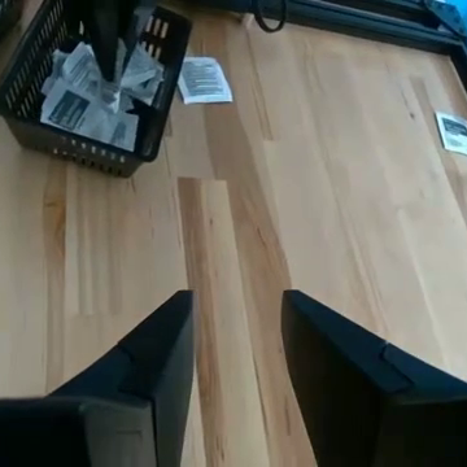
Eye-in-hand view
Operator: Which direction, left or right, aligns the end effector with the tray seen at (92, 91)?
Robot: Left.
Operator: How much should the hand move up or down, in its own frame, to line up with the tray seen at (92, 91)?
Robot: Up by 44 millimeters.
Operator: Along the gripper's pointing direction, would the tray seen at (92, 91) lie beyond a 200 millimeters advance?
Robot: Yes.
